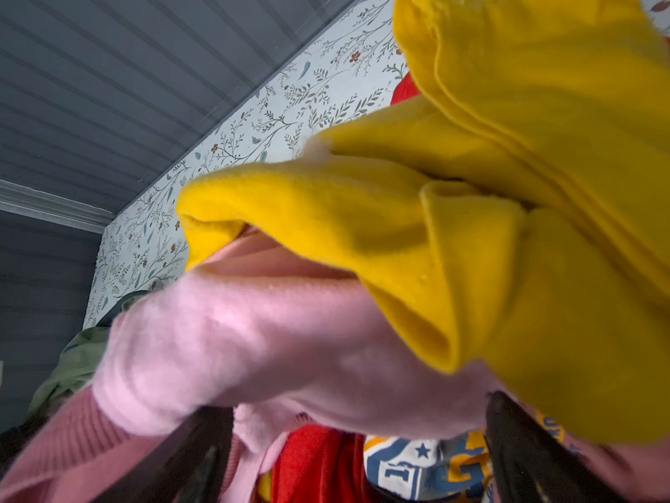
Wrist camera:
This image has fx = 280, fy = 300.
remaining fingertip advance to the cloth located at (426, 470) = 22 millimeters.
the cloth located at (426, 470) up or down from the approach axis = Down.
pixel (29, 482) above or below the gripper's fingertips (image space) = Below.
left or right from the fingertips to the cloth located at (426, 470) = Right.
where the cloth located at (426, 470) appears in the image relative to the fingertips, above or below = Below.
